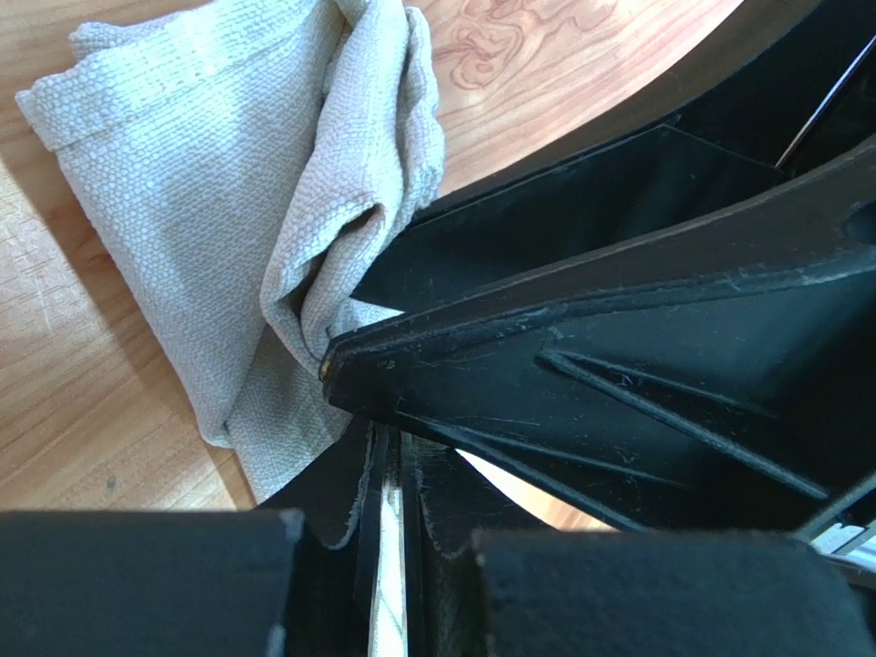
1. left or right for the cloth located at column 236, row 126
left
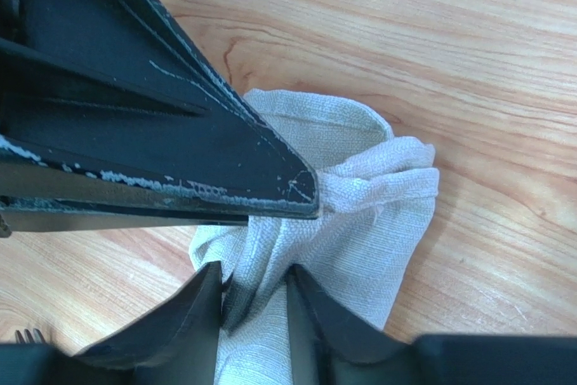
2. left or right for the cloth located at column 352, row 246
right
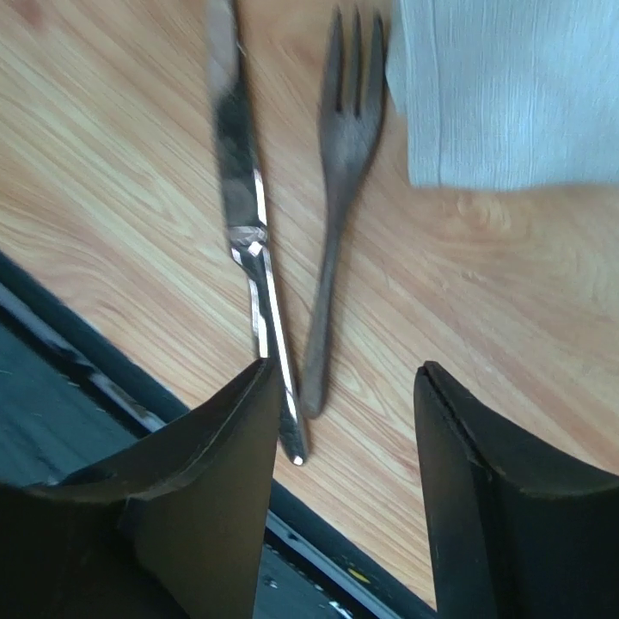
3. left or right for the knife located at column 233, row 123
left
